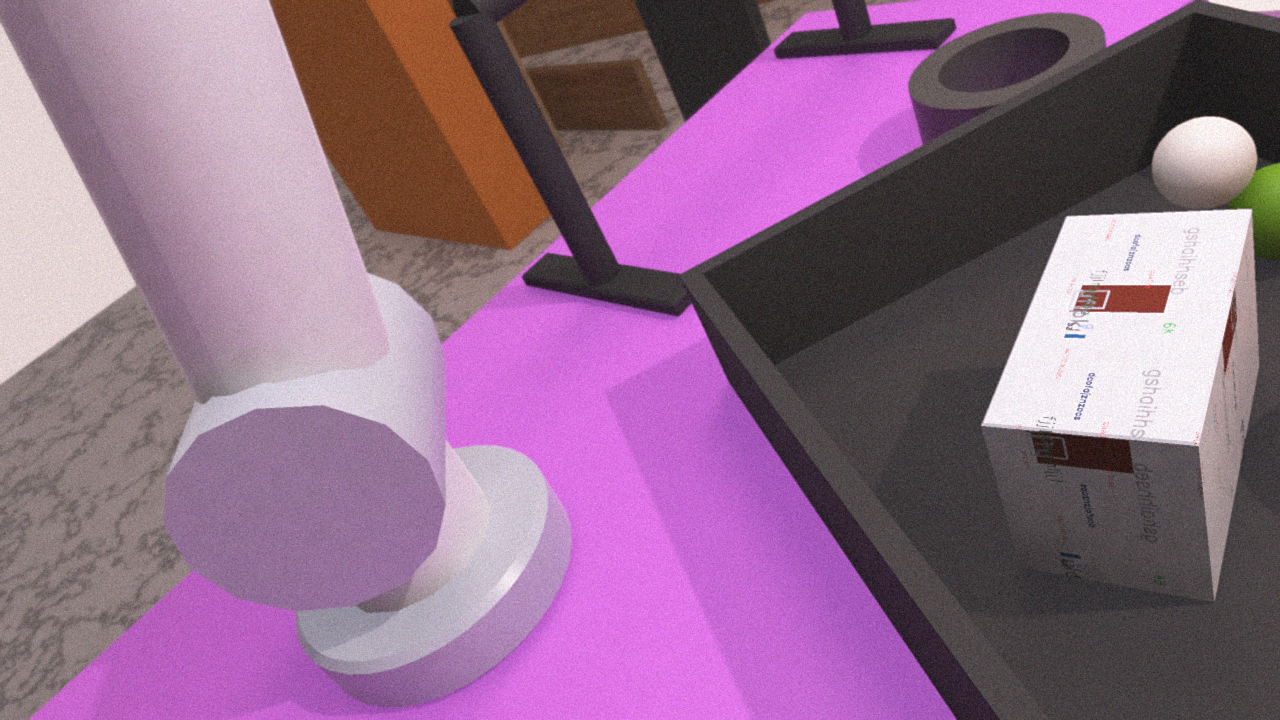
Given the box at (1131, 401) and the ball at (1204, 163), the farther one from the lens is the ball.
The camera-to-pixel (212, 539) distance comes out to thirty-eight centimetres.
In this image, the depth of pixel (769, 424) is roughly forty-three centimetres.
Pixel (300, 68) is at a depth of three hundred three centimetres.
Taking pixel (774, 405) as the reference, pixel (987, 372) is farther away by seven centimetres.
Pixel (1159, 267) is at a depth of thirty-four centimetres.
